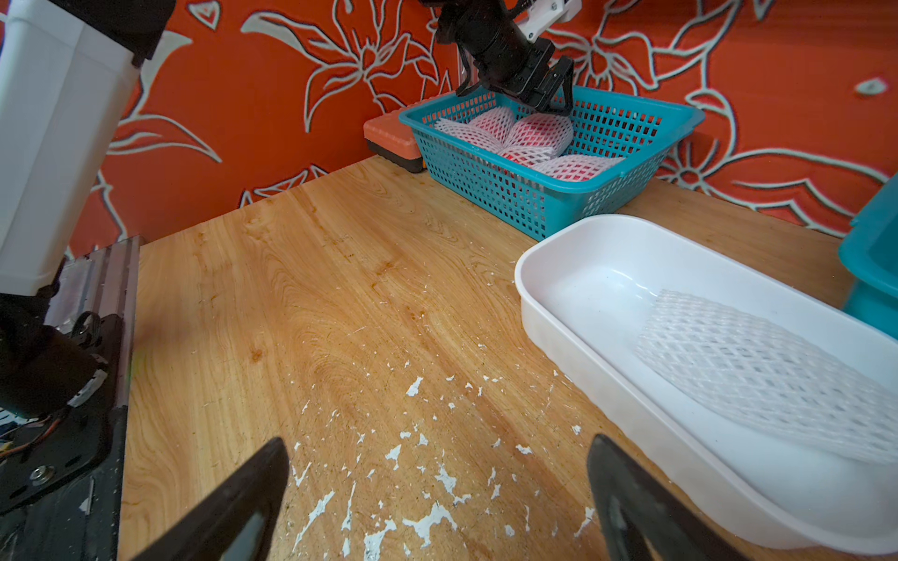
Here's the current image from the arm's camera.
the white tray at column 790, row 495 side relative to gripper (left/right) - Right.
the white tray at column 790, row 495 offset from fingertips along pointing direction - 6.3cm.
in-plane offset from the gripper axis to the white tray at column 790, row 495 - Right: 22.9cm / down: 12.6cm.
